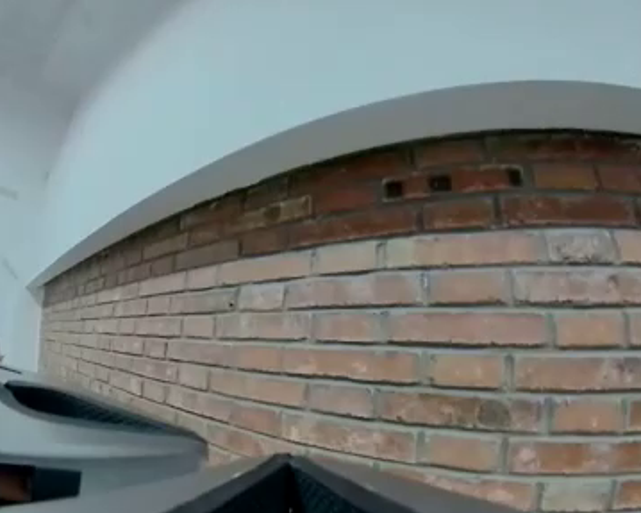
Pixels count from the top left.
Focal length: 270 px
The camera depth at the surface at (470, 422) is 29.6 centimetres.
The depth of the surface at (124, 295) exceeds that of the surface at (441, 317) by 38.4 centimetres.
From where the picture was taken, the surface at (341, 367) is about 39.7 centimetres away.
The surface at (252, 269) has a depth from the camera of 53.6 centimetres.
The distance from the surface at (124, 295) to the surface at (341, 367) is 76.2 centimetres.
For the surface at (293, 433) versus the surface at (186, 238), closer to the camera is the surface at (293, 433).
Taking depth into account, the surface at (252, 269) and the surface at (186, 238) are 25.8 centimetres apart.
